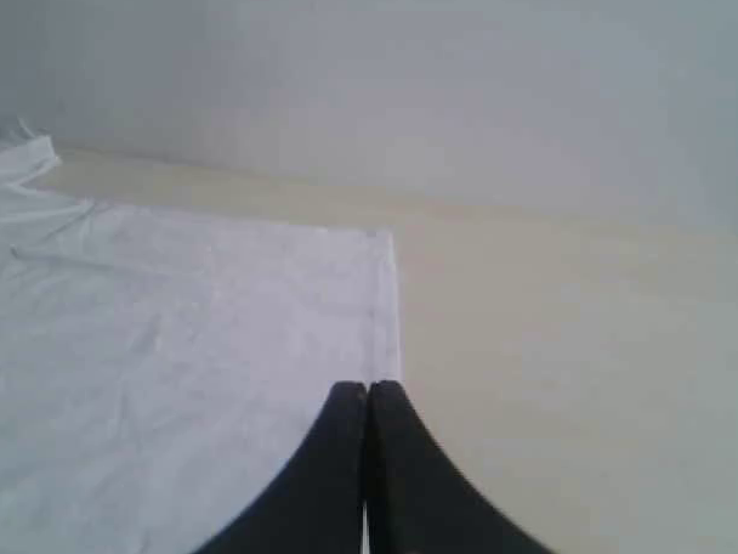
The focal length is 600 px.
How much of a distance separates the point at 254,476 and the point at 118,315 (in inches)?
6.90

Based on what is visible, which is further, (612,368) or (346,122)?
(346,122)

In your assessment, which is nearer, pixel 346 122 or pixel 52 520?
pixel 52 520

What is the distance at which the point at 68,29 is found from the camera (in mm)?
615

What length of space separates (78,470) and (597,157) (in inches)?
22.07

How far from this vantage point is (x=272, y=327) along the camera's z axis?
0.439 m

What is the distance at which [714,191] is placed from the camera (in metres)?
0.650

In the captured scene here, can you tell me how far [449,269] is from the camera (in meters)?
0.546

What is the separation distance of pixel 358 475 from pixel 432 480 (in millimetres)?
11

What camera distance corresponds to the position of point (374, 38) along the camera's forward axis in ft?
1.950

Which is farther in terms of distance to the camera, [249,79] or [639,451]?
[249,79]

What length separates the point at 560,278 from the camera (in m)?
0.556

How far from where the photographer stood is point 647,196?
25.98 inches

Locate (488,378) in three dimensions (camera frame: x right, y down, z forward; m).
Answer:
(0.084, 0.071, 0.424)

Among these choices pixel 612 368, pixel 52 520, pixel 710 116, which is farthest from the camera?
pixel 710 116

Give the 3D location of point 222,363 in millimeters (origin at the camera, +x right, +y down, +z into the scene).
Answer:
(-98, 58, 402)

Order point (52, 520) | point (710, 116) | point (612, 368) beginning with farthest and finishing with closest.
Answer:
point (710, 116), point (612, 368), point (52, 520)

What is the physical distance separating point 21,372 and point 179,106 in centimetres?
36.8

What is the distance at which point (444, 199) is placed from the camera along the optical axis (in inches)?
26.71

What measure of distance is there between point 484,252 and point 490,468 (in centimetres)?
26.7

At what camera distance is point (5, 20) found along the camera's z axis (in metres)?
0.615

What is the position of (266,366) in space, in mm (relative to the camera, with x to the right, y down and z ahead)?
(-69, 60, 404)

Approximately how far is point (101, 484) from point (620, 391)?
337 mm
